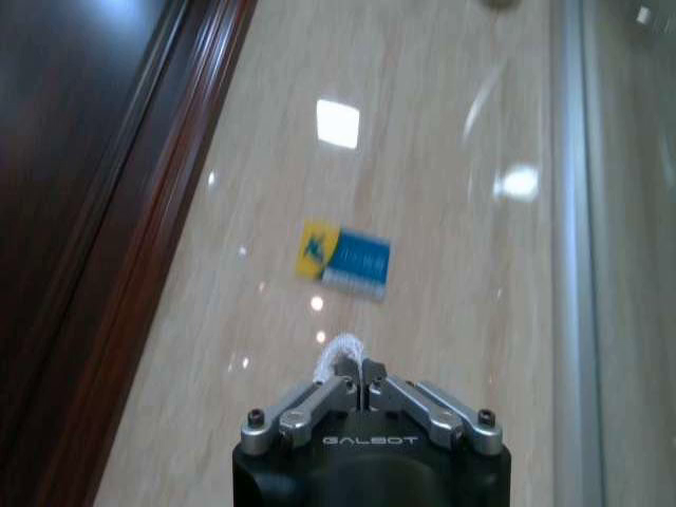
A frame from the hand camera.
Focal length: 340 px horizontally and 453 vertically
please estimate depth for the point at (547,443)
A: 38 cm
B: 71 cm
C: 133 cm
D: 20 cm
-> A
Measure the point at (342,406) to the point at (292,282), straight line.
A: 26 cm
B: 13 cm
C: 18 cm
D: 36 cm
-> A
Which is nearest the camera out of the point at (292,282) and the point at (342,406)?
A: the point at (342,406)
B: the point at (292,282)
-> A
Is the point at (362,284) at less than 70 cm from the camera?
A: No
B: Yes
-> B
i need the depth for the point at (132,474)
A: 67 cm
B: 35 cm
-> B
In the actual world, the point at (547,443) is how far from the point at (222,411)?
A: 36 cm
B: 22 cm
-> A
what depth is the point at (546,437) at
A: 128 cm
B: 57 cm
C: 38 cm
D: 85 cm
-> C
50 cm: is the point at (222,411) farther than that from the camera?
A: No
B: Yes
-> A
